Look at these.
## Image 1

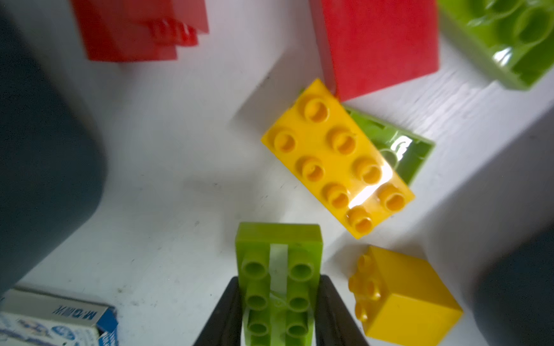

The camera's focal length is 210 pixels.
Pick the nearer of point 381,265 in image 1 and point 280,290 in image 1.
Closer: point 280,290 in image 1
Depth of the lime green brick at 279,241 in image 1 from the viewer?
Maybe 7.6 cm.
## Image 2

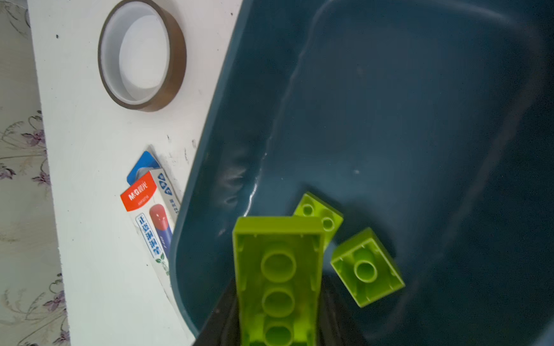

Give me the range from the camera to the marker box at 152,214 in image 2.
It's roughly 20.5 cm from the lens.
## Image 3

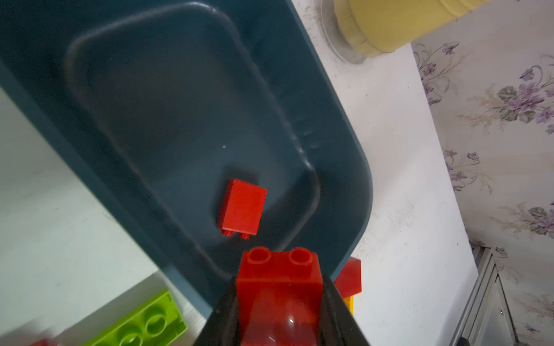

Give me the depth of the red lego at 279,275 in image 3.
It's roughly 8.1 cm from the lens.
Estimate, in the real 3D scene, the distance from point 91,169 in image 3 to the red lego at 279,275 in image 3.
Around 9.5 cm.
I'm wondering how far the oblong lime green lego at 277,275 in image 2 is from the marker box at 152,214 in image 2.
About 17.4 cm, straight-line.
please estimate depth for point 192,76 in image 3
Point 192,76 in image 3 sits about 17.9 cm away.
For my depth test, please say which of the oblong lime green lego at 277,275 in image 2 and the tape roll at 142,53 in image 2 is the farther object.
The tape roll is further away.
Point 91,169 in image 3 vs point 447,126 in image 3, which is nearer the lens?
Point 91,169 in image 3 is the nearer one.
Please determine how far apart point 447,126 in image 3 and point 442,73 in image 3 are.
roughly 10.5 cm
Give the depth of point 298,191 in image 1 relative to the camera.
Roughly 12.2 cm from the viewpoint.
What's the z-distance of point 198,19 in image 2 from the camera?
Its depth is about 18.4 cm.
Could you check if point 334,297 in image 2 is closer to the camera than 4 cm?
No.
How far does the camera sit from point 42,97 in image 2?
26.6 cm or so.
